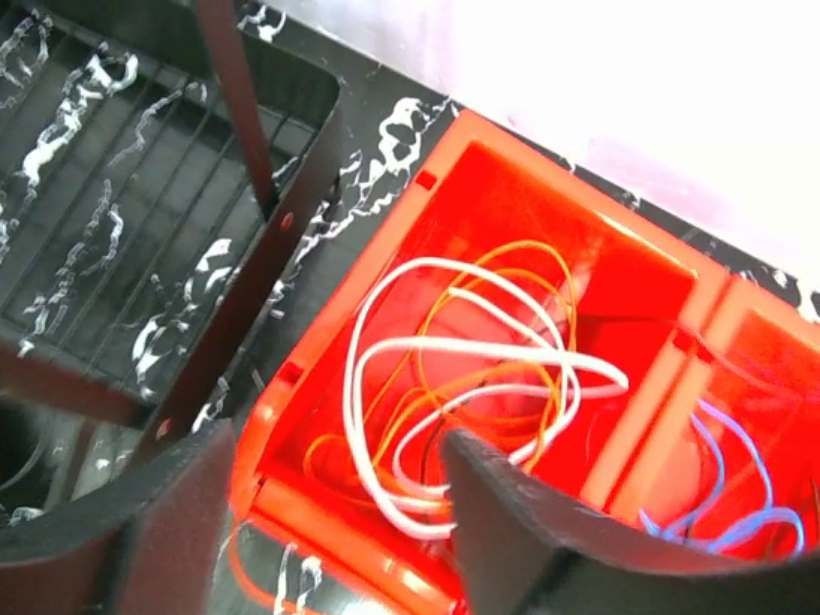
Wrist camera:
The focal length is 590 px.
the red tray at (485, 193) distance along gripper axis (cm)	13.4
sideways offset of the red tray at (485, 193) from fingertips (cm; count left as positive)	-6.1
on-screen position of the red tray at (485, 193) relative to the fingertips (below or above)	above
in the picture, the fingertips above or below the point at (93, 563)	above
